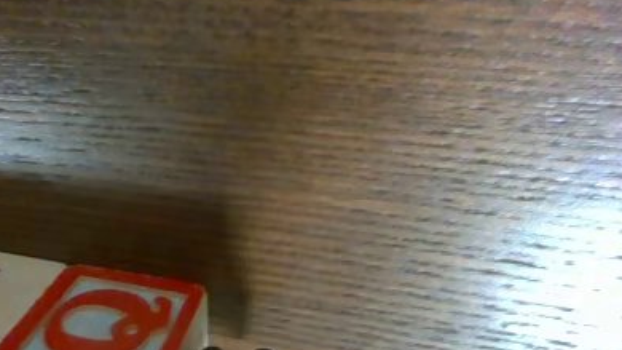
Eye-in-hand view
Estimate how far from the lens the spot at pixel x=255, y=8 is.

Roughly 3.0 inches.

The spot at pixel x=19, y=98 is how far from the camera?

Roughly 3.4 inches.

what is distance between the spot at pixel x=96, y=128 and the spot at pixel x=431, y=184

Roughly 2.3 inches.

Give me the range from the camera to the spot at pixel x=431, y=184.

Roughly 3.4 inches.

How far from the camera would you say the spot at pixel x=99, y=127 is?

Roughly 3.4 inches.

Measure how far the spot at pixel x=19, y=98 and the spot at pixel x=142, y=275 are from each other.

Roughly 1.6 inches.

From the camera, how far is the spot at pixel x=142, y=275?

Roughly 3.8 inches.

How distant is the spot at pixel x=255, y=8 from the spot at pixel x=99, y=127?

Roughly 1.4 inches.

